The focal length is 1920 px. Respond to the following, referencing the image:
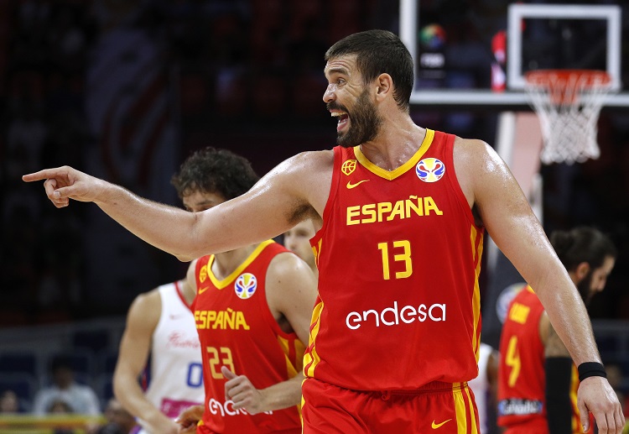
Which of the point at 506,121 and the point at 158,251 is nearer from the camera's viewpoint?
the point at 506,121

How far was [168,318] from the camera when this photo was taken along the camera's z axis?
12617mm

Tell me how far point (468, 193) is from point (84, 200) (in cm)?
141

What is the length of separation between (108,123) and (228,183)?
24564 millimetres

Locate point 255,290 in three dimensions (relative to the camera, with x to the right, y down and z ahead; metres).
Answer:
(-0.28, 0.34, 8.98)

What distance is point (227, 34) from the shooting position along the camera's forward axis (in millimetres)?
34625

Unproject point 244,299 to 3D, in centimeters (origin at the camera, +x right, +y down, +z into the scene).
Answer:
(-33, 38, 897)

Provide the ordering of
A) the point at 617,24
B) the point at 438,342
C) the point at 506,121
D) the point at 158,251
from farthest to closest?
the point at 158,251
the point at 506,121
the point at 617,24
the point at 438,342

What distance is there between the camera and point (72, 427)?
2041cm

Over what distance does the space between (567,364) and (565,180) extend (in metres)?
22.6

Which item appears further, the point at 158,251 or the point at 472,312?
the point at 158,251

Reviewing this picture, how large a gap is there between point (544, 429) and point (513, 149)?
11263mm

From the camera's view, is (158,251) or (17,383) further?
(158,251)

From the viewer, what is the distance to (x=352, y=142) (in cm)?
716

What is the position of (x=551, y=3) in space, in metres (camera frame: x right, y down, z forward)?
(2.39, -2.15, 19.42)

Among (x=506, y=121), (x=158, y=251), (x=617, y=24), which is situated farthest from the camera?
(x=158, y=251)

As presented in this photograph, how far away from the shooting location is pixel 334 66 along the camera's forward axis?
7.23m

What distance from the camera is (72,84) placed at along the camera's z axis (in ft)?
111

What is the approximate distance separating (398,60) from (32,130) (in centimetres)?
2649

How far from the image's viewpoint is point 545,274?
22.2 ft

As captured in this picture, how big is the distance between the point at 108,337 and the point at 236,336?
65.3ft

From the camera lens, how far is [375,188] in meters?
7.03

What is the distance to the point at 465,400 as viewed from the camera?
7035 millimetres
